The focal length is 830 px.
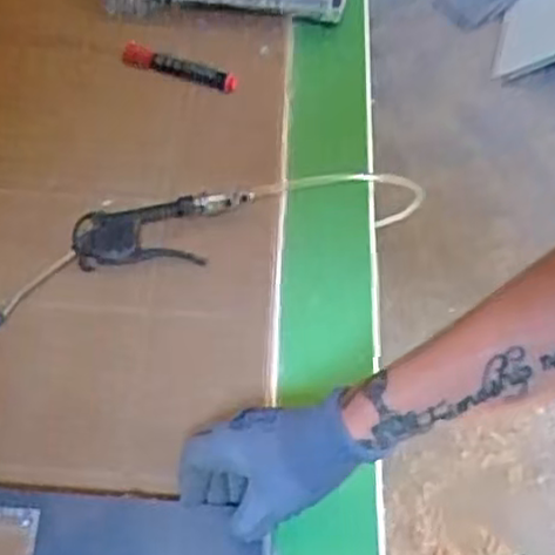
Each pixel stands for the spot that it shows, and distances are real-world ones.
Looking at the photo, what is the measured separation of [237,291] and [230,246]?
46 mm

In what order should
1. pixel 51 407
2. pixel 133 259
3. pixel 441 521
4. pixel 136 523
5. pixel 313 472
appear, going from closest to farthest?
1. pixel 313 472
2. pixel 136 523
3. pixel 51 407
4. pixel 133 259
5. pixel 441 521

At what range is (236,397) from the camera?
72.0 cm

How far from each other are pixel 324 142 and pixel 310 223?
1.185 ft

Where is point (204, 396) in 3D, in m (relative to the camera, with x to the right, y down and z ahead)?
(-0.063, 0.102, 0.716)

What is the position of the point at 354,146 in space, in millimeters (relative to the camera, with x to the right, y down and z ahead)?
(107, -184, 1189)

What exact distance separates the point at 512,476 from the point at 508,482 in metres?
0.014

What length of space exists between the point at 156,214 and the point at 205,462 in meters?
0.273

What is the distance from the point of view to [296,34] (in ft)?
3.127

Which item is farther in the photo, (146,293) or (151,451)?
(146,293)

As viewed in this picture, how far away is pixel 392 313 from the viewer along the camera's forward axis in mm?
1710

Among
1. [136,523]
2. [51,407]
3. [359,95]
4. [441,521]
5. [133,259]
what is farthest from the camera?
[441,521]

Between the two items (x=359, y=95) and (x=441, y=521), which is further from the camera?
(x=441, y=521)

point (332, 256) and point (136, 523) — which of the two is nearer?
point (136, 523)

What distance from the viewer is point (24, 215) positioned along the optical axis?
0.837 m

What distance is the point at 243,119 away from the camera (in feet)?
3.597

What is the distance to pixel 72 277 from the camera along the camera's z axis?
0.751 meters

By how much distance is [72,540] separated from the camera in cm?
61.4

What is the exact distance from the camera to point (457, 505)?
5.075 ft

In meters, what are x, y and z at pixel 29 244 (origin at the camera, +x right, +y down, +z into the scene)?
(-0.258, -0.034, 0.854)

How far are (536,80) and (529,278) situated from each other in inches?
63.86

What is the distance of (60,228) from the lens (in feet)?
2.806

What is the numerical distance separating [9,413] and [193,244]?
0.228 m
